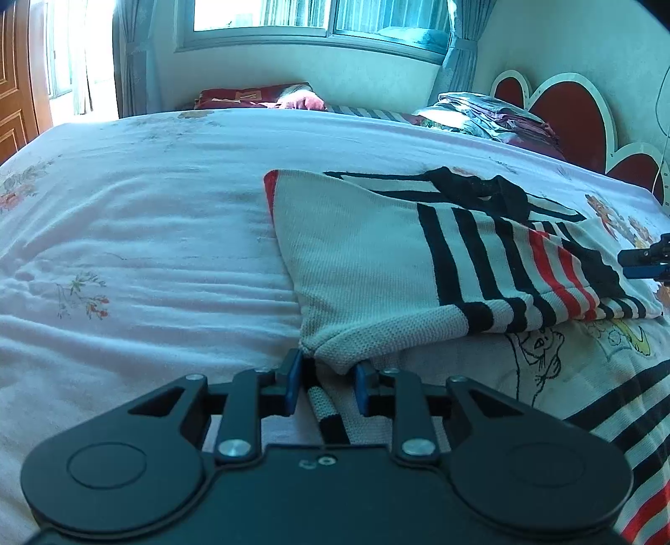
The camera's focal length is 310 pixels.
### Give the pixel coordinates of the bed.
(146,251)

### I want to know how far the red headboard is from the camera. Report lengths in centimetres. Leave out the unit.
110.9

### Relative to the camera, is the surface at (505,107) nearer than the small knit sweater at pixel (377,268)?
nope

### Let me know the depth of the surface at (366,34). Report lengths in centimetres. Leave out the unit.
147.8

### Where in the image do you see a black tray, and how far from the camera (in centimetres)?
not found

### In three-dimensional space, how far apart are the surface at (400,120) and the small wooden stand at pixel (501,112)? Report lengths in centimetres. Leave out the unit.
not visible

